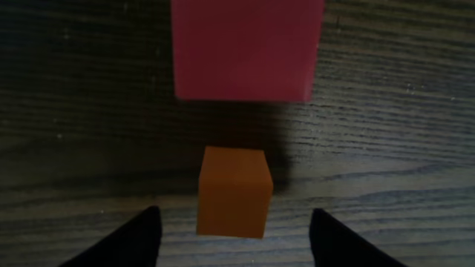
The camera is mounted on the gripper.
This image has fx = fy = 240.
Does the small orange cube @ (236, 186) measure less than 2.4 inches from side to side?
yes
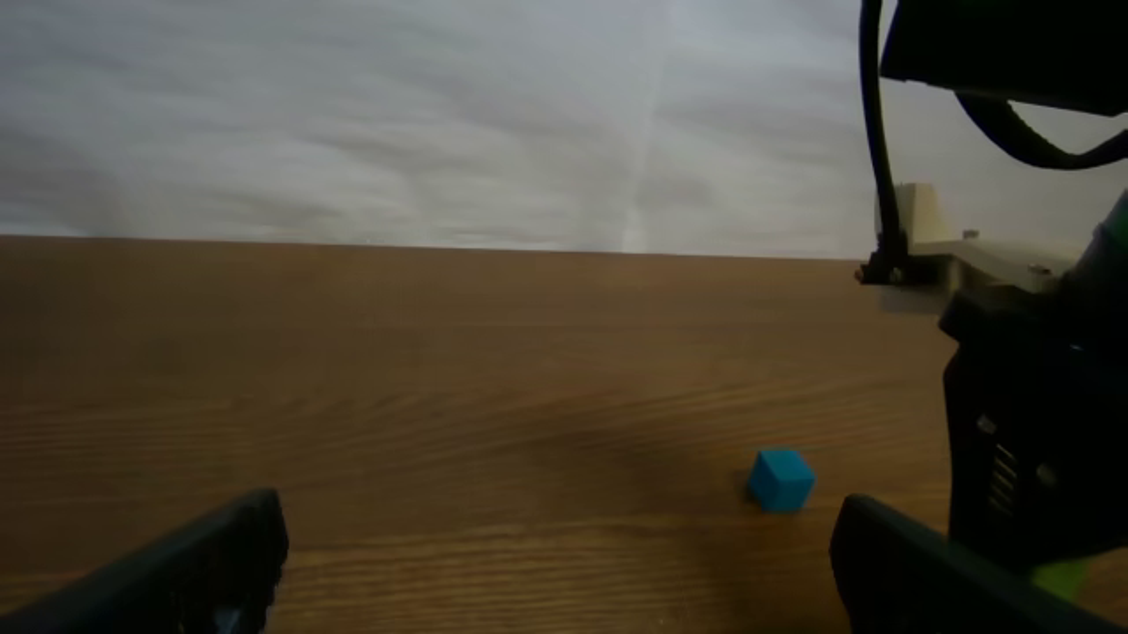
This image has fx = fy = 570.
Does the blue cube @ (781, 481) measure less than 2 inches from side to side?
yes
